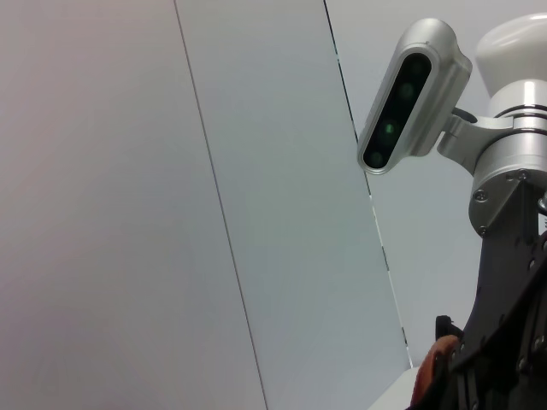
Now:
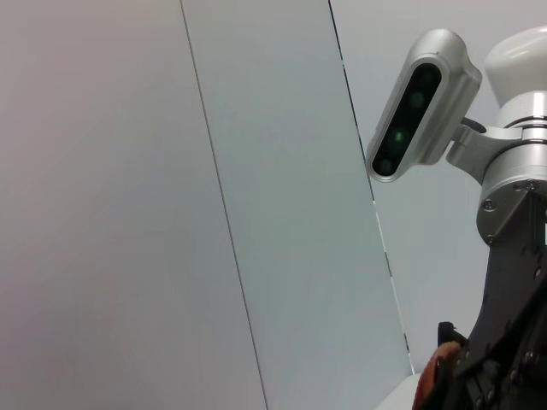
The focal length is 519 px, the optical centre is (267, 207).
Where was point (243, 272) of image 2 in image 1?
[240, 270]
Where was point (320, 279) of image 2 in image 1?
[317, 275]
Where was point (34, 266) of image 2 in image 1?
[31, 266]
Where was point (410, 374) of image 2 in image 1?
[409, 368]
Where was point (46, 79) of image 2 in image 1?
[40, 79]
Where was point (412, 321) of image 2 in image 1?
[409, 315]
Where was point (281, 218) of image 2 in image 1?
[278, 214]
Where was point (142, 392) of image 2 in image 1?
[141, 390]
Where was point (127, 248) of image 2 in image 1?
[124, 247]
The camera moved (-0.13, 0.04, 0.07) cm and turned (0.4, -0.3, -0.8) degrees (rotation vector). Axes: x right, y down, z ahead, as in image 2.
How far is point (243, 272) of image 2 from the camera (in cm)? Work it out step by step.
In image 1: (240, 270)
Lens distortion: small
Without the rotation = (240, 270) rotated by (-0.4, 0.3, 0.8) degrees = (242, 273)
Parallax in x = 242 − 243 = -1 px, too small to triangulate
Depth ≈ 60.1 cm
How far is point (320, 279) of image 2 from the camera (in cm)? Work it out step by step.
In image 1: (317, 275)
Lens distortion: small
Without the rotation = (317, 275) rotated by (-0.4, 0.3, 0.8) degrees = (319, 279)
Parallax in x = 319 − 320 = -1 px, too small to triangulate
Depth ≈ 72.4 cm
